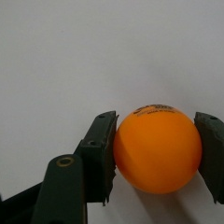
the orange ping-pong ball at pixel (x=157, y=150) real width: 35 millimeters
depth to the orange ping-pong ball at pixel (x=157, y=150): 72 millimeters
